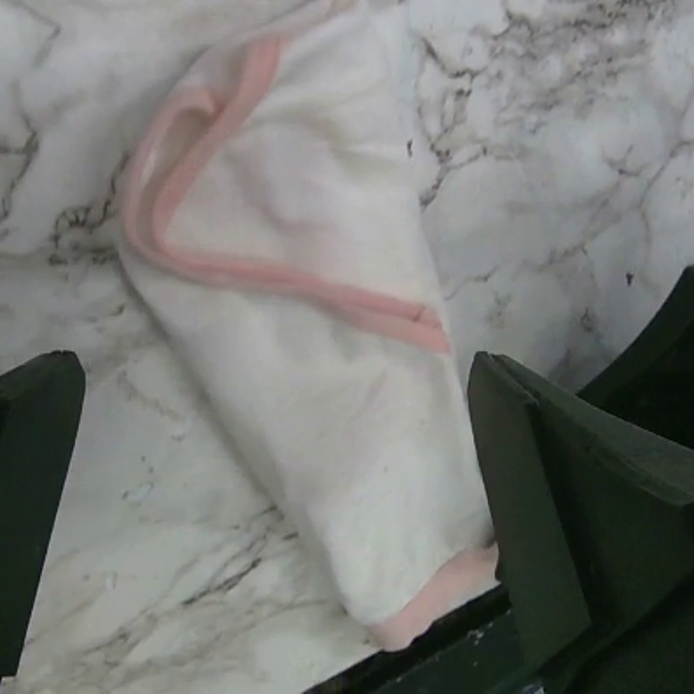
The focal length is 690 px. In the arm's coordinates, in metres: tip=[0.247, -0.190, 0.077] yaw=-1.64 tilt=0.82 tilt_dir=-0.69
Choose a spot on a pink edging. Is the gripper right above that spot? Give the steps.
Pink edging: at (390, 317)
Where the gripper would land: (168, 305)
Gap right in the picture: about 0.074 m
Gap up in the picture: about -0.012 m
Picture right, in the arm's axes = (cos(yaw), sin(yaw)) = (cos(-1.64), sin(-1.64)) = (-0.069, -0.998)
Picture up, in the arm's axes = (-sin(yaw), cos(yaw)) = (0.998, -0.069)
Move = gap right * picture right + gap up * picture up = 0.074 * (-0.069, -0.998) + (-0.012) * (0.998, -0.069) = (-0.017, -0.073) m
Target = tip + move = (0.247, -0.190) + (-0.017, -0.073) = (0.230, -0.263) m
Distance to move = sqrt((-0.017)^2 + (-0.073)^2) = 0.075 m
Lined up (within 0.02 m)? 0.075 >= 0.02, so no
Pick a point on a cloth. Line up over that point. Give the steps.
Cloth: at (277, 256)
Where the gripper would land: (168, 305)
Gap right in the picture: about 0.035 m
Gap up in the picture: about 0.011 m
Picture right, in the arm's axes = (cos(yaw), sin(yaw)) = (cos(-1.64), sin(-1.64)) = (-0.069, -0.998)
Picture up, in the arm's axes = (-sin(yaw), cos(yaw)) = (0.998, -0.069)
Move = gap right * picture right + gap up * picture up = 0.035 * (-0.069, -0.998) + 0.011 * (0.998, -0.069) = (0.009, -0.036) m
Target = tip + move = (0.247, -0.190) + (0.009, -0.036) = (0.256, -0.226) m
Distance to move = sqrt(0.009^2 + (-0.036)^2) = 0.037 m
Lined up already (within 0.02 m)? 0.037 >= 0.02, so no
